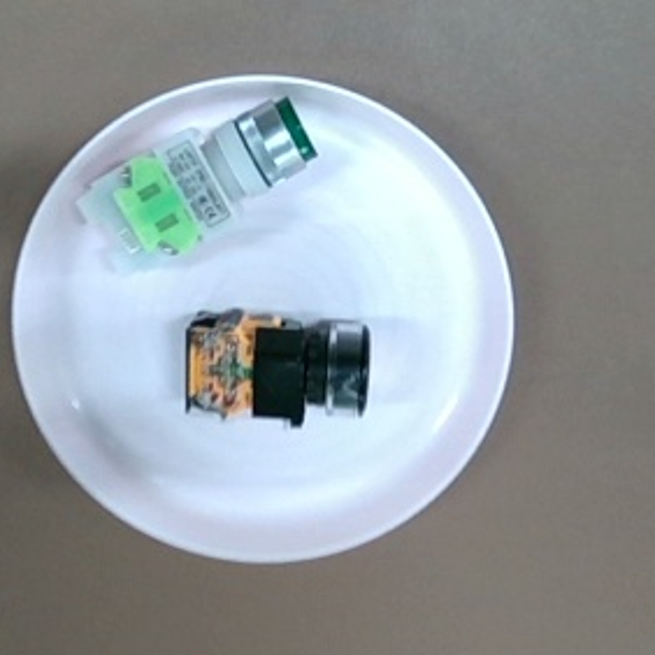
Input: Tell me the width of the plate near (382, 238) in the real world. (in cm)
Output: Maybe 18.4 cm.
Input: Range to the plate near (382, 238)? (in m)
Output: Depth: 0.338 m.
